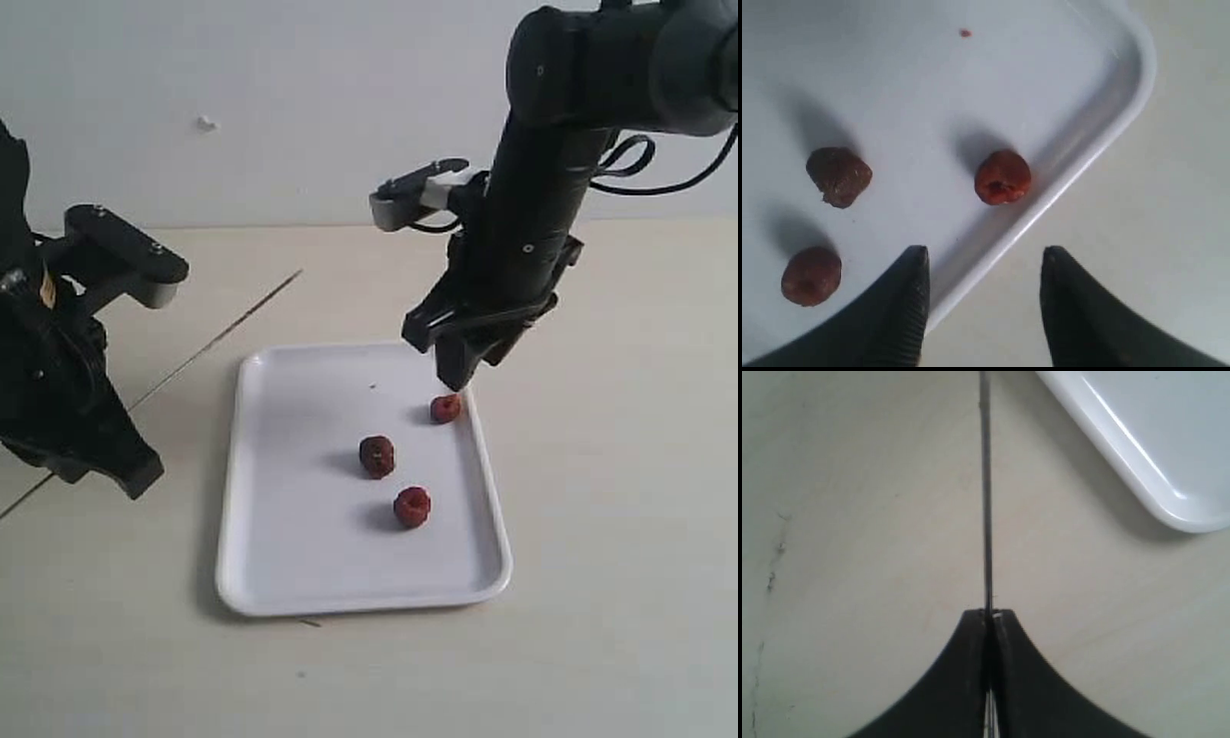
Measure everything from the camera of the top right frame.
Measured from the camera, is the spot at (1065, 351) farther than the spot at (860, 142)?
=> Nope
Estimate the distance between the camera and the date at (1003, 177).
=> Around 16.6 centimeters
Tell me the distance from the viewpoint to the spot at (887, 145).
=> Around 18.5 centimeters
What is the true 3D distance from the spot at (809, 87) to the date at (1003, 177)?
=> Around 10.4 centimeters
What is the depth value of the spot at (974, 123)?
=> Around 18.0 centimeters
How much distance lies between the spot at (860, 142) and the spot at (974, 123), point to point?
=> Around 5.7 centimeters
